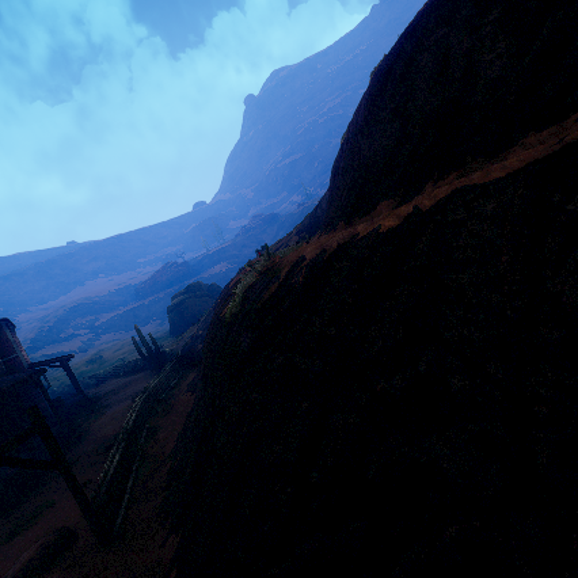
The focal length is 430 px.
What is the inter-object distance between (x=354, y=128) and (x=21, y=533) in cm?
1328

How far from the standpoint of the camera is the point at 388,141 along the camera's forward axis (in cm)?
751

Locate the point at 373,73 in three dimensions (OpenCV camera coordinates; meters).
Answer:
(1.82, -4.56, 9.30)

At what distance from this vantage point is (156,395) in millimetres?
19131

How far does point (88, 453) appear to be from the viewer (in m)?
16.7

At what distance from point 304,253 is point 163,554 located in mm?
5373

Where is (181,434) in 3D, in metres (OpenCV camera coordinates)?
(-2.96, 4.04, 12.04)

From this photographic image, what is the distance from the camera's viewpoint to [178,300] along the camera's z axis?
5819 cm

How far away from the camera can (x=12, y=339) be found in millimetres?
25702

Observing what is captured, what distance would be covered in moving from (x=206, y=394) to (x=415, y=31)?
24.7ft

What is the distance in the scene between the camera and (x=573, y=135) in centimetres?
383

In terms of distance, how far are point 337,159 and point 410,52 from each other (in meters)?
7.88

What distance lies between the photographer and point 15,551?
1073 centimetres

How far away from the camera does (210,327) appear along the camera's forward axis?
9964 millimetres

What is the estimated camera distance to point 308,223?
1098 inches

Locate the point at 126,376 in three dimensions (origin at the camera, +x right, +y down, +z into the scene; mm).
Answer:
(-12407, 6766, 33850)

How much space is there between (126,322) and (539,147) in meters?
82.7
